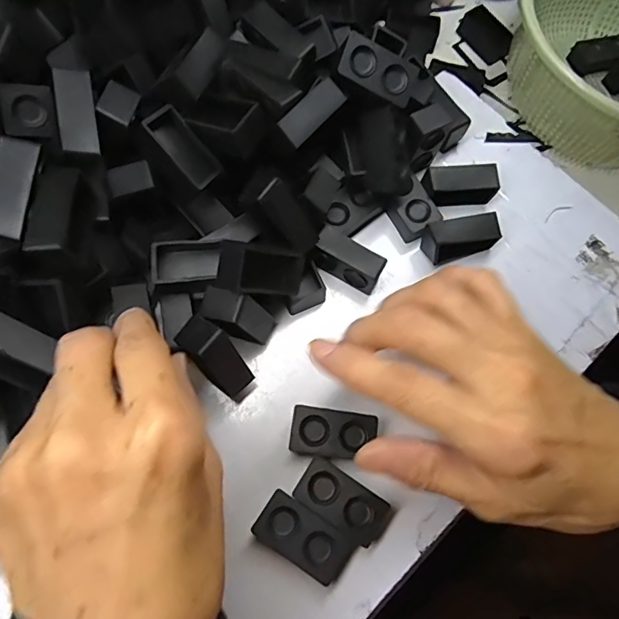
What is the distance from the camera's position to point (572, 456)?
0.168 m

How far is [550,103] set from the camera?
315 millimetres

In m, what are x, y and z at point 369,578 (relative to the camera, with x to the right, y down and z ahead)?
(0.029, 0.129, 0.224)

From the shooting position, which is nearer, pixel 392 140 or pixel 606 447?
pixel 606 447

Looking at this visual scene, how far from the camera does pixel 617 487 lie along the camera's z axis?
173 mm

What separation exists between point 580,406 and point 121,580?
170mm

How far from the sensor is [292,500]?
0.222 meters

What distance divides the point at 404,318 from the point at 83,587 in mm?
138

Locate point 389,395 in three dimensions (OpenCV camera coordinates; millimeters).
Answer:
(30, 32, 175)

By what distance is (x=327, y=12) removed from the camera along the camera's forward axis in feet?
0.995

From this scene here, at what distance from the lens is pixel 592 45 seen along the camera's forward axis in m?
0.364

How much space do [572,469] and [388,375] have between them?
0.239 feet

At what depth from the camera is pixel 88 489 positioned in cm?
13.0

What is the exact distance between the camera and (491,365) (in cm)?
17.7

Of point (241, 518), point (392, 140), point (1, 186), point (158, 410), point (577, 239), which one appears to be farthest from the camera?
point (577, 239)

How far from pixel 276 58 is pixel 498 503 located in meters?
0.231

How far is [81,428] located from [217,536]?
57mm

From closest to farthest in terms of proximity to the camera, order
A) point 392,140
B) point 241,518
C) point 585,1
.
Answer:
1. point 241,518
2. point 392,140
3. point 585,1

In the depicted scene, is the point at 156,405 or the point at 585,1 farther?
the point at 585,1

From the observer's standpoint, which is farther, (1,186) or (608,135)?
(608,135)

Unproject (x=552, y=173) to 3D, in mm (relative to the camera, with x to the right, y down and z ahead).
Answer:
(159, -89, 307)

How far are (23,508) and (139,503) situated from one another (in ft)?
0.113

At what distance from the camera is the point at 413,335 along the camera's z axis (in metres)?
0.184
